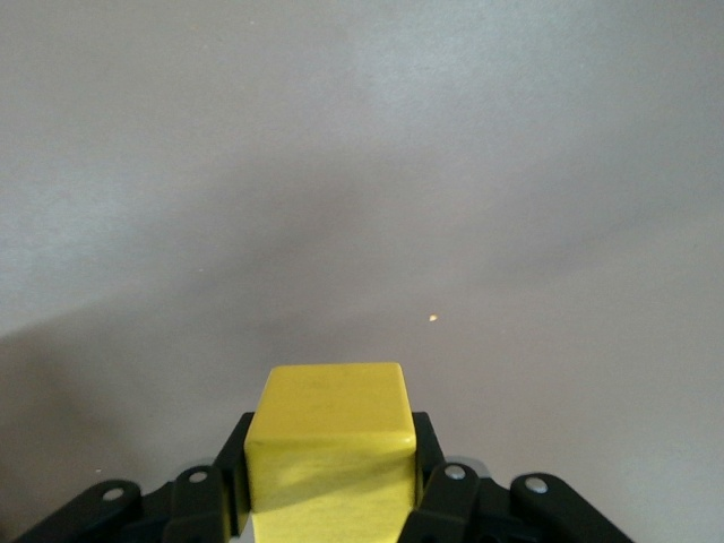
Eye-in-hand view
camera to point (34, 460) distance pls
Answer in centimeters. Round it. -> 37 centimeters
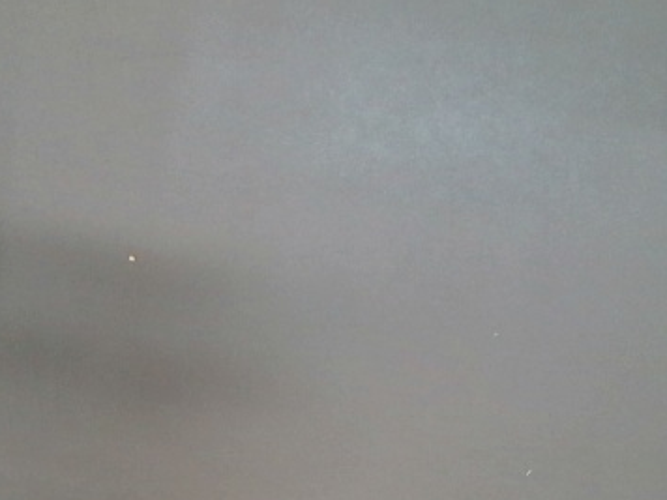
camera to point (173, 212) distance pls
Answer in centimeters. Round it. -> 59 centimeters
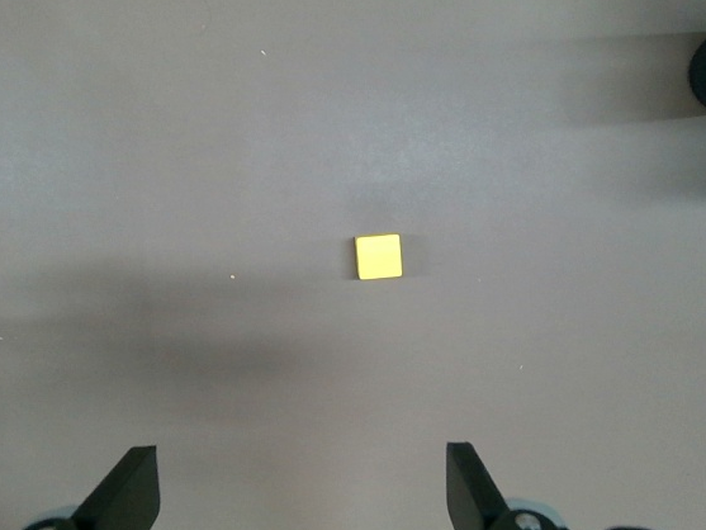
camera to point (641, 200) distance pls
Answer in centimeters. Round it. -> 62 centimeters
